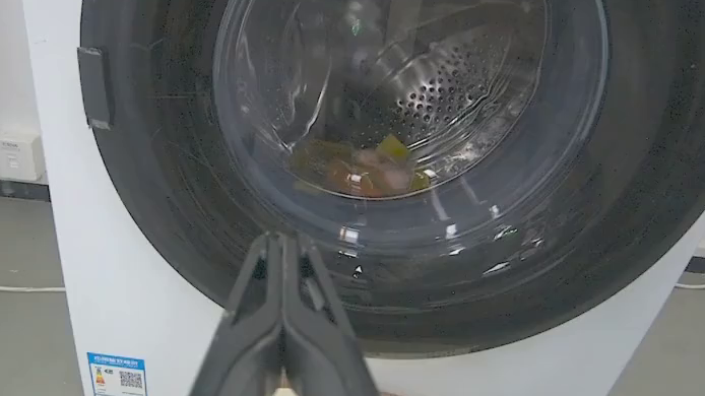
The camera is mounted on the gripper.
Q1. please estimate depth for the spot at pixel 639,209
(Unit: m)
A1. 0.423 m.

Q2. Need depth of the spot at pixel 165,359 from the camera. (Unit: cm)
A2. 55.0 cm.

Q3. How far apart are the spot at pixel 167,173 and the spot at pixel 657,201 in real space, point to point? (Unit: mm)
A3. 397 mm.

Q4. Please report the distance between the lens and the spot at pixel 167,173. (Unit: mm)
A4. 409 mm.

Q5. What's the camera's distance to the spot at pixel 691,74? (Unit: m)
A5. 0.379 m.

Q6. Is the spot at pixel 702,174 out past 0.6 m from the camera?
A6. No.

